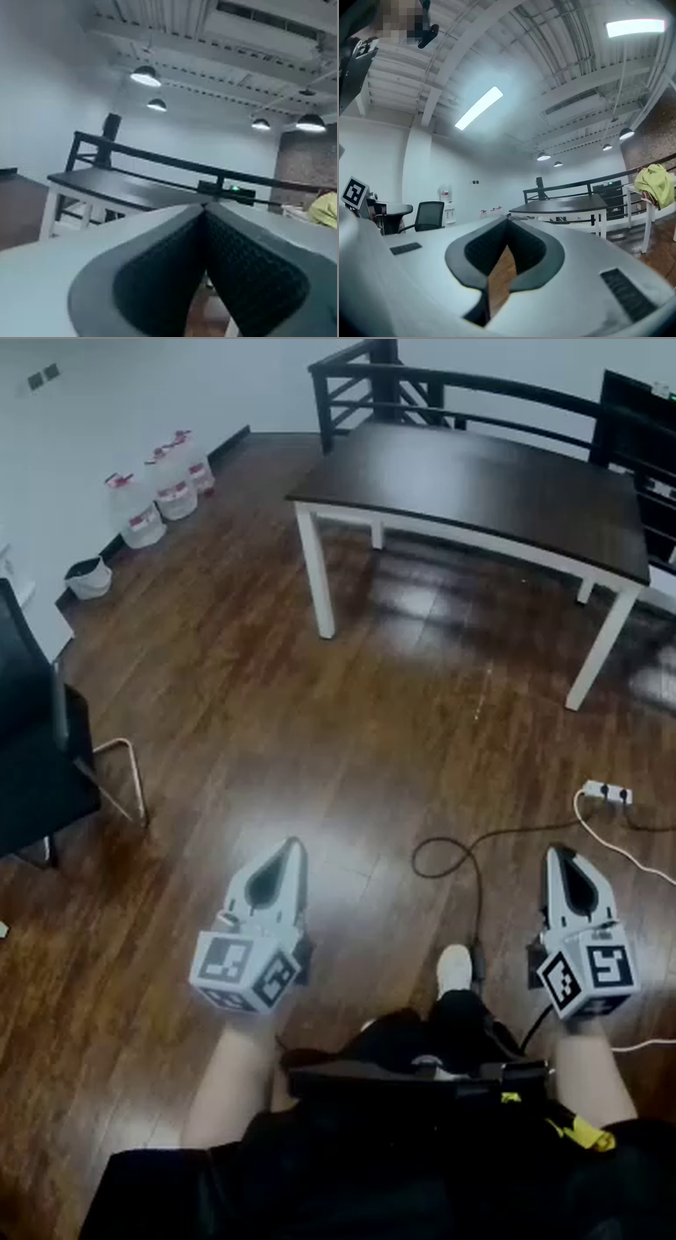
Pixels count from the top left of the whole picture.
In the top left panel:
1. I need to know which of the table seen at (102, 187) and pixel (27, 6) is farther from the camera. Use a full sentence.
When the table seen at (102, 187) and pixel (27, 6) are compared by camera distance, the farther is pixel (27, 6).
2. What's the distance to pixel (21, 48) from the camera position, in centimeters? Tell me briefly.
The range from the camera to pixel (21, 48) is 266.2 centimeters.
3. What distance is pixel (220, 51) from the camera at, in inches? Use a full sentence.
In this image, the depth of pixel (220, 51) is roughly 145.5 inches.
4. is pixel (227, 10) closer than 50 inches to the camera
no
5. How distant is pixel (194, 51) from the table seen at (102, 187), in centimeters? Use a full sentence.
A string stretched from the table seen at (102, 187) to pixel (194, 51) would measure 322.1 centimeters.
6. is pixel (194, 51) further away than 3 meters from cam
yes
